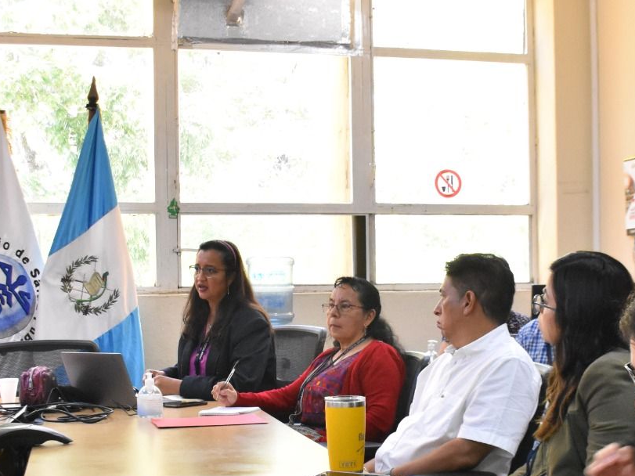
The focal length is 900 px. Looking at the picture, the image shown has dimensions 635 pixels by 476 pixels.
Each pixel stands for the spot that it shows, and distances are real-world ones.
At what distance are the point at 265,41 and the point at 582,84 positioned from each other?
6.42ft

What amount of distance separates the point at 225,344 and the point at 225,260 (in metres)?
0.36

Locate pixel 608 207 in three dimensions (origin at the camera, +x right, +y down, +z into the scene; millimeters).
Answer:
(1736, -178, 5361)

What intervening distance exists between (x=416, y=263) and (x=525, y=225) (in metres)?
0.79

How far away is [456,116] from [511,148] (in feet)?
1.36

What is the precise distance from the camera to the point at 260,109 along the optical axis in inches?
211

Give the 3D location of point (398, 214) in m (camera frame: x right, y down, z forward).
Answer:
(0.49, -0.14, 5.50)

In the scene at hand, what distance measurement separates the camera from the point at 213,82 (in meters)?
5.29

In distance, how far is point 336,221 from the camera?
18.0 feet

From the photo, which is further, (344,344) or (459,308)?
(344,344)

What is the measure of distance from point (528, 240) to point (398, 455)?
3.50 m

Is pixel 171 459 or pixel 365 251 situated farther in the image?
pixel 365 251

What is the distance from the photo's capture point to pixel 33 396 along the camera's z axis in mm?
3013

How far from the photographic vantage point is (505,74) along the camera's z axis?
226 inches

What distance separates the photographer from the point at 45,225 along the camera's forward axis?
16.6ft

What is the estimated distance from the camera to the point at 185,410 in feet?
10.2

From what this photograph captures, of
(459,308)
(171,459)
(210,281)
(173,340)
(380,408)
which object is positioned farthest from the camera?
(173,340)

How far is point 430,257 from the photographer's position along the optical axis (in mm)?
5564

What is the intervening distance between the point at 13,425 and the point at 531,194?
4.09 meters

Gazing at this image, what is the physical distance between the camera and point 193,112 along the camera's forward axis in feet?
17.2

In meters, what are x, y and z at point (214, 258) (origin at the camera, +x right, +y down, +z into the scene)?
(-0.43, 0.09, 3.73)

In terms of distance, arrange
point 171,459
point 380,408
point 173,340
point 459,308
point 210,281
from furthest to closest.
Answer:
1. point 173,340
2. point 210,281
3. point 380,408
4. point 459,308
5. point 171,459
